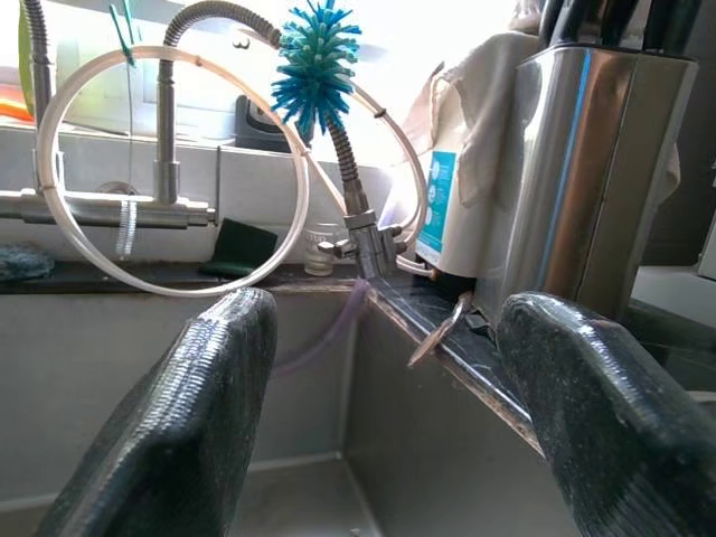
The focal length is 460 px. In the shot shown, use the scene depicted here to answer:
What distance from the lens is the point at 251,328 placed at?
84 mm

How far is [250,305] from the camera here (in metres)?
0.089

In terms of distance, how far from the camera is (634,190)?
1.115 ft

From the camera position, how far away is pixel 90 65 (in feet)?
1.226

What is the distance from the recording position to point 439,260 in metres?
0.470

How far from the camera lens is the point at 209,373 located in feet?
0.210

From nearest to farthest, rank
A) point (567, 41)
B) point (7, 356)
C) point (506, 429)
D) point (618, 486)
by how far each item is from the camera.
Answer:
point (618, 486) < point (506, 429) < point (567, 41) < point (7, 356)

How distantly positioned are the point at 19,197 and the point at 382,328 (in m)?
0.340

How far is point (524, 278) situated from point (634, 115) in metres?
0.142

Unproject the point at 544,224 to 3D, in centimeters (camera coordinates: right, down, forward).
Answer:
(14.2, -3.5, 34.6)

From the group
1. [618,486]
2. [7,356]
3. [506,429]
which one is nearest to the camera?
[618,486]

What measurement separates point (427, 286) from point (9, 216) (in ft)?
1.296

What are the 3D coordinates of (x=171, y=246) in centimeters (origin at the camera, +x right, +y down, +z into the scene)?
(-19.1, -2.4, 45.2)

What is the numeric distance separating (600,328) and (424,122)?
0.439 meters

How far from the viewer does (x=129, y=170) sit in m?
0.436

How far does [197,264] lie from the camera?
1.546 ft

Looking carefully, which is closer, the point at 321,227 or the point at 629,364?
the point at 629,364

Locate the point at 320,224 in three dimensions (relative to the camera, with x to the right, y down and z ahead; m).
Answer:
(-0.044, -0.050, 0.493)

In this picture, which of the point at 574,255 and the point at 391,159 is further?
the point at 391,159

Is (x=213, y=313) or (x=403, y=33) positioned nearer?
(x=213, y=313)

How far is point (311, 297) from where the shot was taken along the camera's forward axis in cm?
48.2

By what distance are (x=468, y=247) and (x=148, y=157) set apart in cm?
32.5

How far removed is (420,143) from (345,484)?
1.304ft
